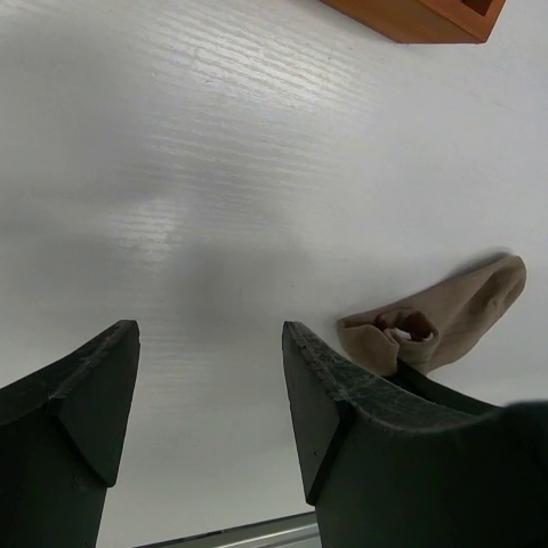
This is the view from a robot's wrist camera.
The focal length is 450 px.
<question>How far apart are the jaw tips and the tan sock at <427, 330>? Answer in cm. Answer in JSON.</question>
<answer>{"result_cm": 19.2}</answer>
